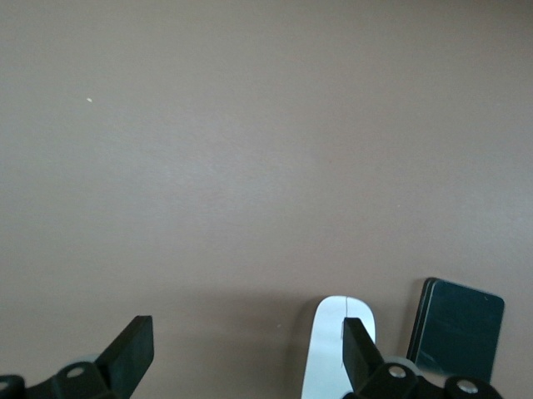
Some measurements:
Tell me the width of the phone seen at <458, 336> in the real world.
I'd say 8.0 centimetres.
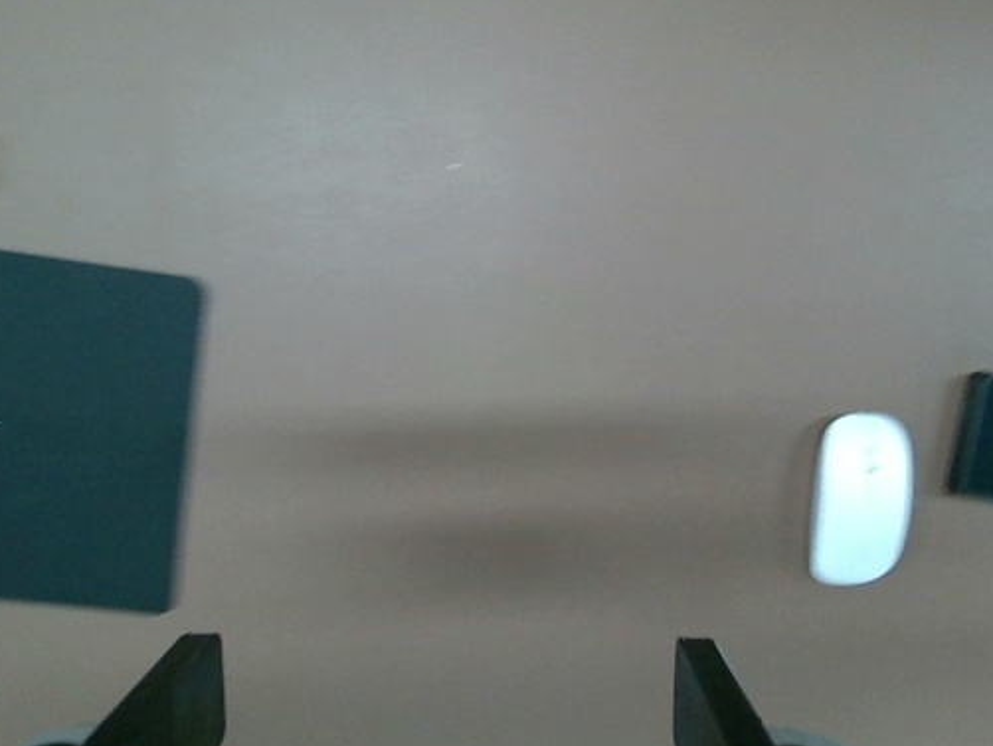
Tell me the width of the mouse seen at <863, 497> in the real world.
I'd say 6.5 centimetres.
